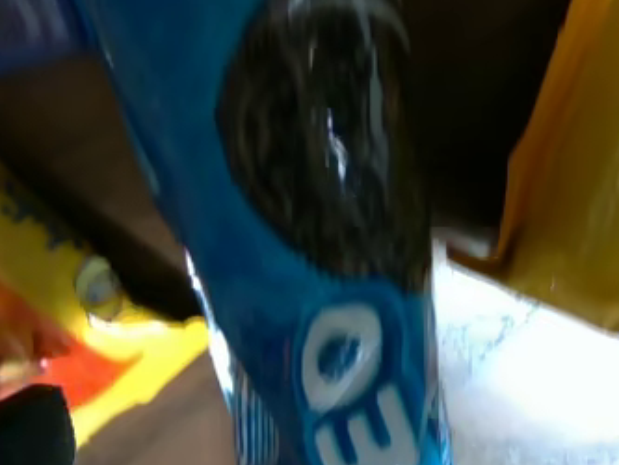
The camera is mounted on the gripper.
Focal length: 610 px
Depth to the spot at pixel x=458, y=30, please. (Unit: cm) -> Roughly 10.4 cm.
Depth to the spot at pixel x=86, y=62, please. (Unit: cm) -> Roughly 11.3 cm.
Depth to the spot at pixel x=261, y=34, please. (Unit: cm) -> Roughly 6.9 cm.
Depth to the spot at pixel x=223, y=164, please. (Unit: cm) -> Roughly 7.4 cm.
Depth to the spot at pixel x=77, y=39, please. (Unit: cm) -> Roughly 9.0 cm.
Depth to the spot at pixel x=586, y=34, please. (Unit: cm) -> Roughly 8.8 cm.
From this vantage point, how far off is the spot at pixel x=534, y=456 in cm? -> Roughly 13.8 cm.
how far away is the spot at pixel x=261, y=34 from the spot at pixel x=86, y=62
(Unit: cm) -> Roughly 5.8 cm.
